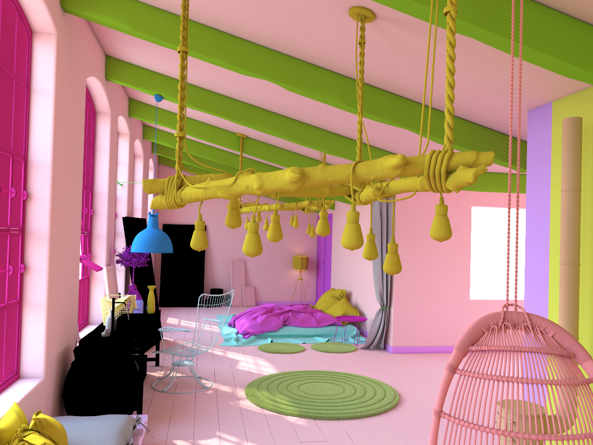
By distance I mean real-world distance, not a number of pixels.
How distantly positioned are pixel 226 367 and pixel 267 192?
5596 millimetres

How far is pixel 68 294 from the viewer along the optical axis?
4.94 meters

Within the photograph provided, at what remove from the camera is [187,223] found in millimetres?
14079

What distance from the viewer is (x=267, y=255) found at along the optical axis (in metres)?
14.5

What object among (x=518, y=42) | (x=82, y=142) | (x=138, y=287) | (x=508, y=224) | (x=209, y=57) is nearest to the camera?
(x=508, y=224)

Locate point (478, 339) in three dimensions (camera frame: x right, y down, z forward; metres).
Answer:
(0.85, 0.52, 2.40)

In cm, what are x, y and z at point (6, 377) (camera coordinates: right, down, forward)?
(-226, 116, 400)

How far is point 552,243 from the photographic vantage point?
4.05 meters

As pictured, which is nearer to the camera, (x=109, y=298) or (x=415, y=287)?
(x=109, y=298)

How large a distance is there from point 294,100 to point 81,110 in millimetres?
2309

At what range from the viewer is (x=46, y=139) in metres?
4.29

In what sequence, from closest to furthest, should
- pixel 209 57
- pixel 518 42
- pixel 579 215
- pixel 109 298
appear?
pixel 518 42
pixel 579 215
pixel 209 57
pixel 109 298

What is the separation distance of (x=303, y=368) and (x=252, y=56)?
4.68 metres

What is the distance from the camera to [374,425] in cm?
534

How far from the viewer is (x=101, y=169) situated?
6841 mm

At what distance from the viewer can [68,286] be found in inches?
193

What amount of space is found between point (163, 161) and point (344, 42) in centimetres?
1051

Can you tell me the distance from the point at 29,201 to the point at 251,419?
3050mm

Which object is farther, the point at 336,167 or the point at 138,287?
the point at 138,287

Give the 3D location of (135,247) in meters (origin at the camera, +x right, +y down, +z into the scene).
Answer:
(-1.98, 0.24, 6.31)

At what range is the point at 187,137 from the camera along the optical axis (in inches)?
407

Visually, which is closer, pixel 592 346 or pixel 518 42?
pixel 518 42

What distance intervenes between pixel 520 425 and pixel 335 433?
85.2 inches
